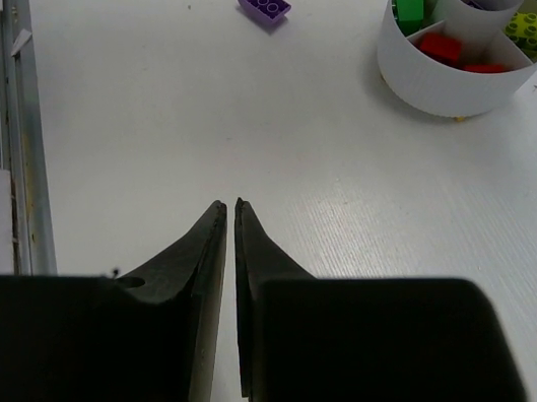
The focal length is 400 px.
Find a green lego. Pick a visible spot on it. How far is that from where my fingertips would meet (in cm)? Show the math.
Where the fingertips would meet: at (231, 210), depth ≈ 14.9 cm
Green lego: at (408, 5), depth ≈ 36.3 cm
Ahead = object depth − fingertip depth = 36.3 − 14.9 = 21.4 cm
Right of the fingertips ≈ 15.4 cm
Down from the fingertips ≈ -16.4 cm
Total distance = √(ahead² + right² + down²) = √(21.4² + 15.4² + (-16.4)²) = 31.0 cm
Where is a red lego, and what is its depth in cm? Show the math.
Position in the image: (445, 49)
Edge pixels: (421, 41), (459, 55)
Apparent size = √((459 − 421)² + (55 − 41)²) = 40 px
Real size ≈ 3.4 cm
Depth = focal length × real size ÷ apparent size = 400 × 3.4 ÷ 40 = 34.0 cm
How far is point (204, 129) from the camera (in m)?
0.44
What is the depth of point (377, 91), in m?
0.43
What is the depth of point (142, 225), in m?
0.40
